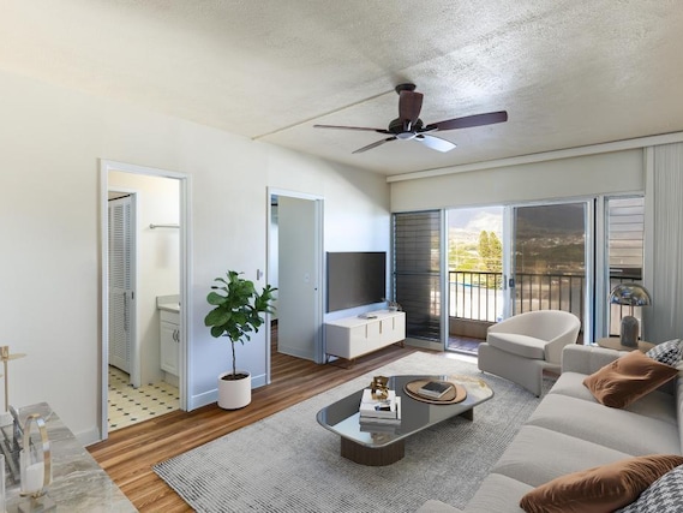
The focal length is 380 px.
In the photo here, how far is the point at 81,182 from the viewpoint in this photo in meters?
2.81

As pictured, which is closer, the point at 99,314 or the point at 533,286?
the point at 99,314

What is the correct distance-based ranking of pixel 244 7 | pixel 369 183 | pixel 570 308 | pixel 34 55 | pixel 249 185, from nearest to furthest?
pixel 244 7 < pixel 34 55 < pixel 249 185 < pixel 570 308 < pixel 369 183

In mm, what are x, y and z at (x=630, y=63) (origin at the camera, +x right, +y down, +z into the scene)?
(1806, -1205, 2357)

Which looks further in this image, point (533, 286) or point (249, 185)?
point (533, 286)

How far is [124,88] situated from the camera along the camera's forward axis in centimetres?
275

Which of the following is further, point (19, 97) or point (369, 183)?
point (369, 183)

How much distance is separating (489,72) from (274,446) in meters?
3.01

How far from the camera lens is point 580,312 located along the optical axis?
15.1 feet

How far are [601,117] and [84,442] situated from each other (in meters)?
5.01

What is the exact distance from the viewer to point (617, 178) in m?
4.18

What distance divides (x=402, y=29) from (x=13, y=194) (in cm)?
269

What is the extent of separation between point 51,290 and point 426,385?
292 cm

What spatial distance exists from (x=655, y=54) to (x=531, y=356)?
8.89 feet

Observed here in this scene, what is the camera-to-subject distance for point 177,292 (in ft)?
14.2

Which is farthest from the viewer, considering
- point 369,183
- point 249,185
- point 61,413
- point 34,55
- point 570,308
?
point 369,183

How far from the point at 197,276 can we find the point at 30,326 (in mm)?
1257

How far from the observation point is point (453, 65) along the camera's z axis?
2.39m

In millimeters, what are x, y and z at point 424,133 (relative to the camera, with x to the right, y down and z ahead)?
(621, -915, 2823)

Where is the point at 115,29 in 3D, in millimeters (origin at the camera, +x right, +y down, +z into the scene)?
(-1198, -1205, 2005)

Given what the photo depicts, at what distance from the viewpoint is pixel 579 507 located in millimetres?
1326

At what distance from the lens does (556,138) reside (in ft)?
13.2

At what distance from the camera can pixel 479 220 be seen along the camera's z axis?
5.73m
